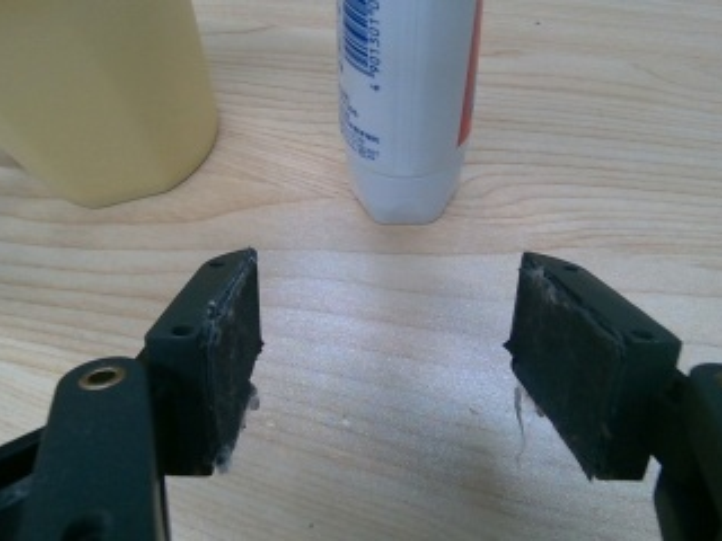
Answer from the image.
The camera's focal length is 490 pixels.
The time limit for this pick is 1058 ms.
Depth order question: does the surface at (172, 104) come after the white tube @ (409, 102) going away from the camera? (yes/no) yes
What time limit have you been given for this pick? 1058 ms
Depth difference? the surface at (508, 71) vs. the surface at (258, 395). 66 mm
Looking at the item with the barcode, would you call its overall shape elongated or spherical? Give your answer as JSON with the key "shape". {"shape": "elongated"}
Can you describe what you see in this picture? Two black gripper fingers are open above a light wood-grain surface, with a white tube or bottle bearing a barcode standing beyond them and part of a pale yellow object at the upper left.
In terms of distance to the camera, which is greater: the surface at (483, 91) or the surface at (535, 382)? the surface at (483, 91)
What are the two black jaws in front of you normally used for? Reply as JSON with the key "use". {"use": "gripping and holding objects"}
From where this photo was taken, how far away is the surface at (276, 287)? 154 mm
